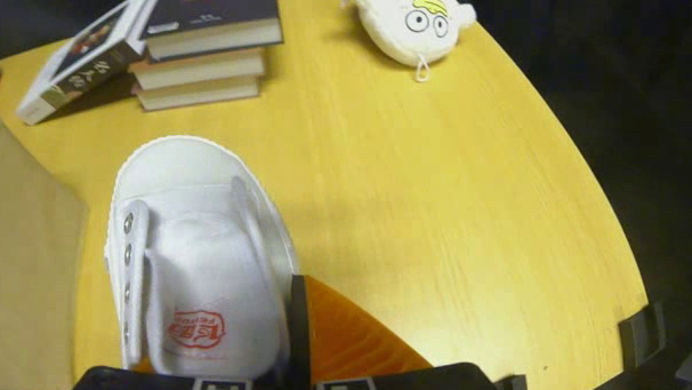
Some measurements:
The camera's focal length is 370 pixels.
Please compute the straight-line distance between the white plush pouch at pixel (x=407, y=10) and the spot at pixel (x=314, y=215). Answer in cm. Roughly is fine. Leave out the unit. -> 31
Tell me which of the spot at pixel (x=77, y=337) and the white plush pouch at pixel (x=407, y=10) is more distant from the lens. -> white plush pouch at pixel (x=407, y=10)
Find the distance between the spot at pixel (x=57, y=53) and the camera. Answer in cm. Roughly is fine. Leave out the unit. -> 45
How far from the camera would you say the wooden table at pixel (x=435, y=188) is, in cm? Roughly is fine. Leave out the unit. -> 39
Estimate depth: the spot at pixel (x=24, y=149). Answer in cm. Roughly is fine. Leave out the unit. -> 24
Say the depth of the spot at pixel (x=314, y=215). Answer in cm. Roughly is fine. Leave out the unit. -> 37
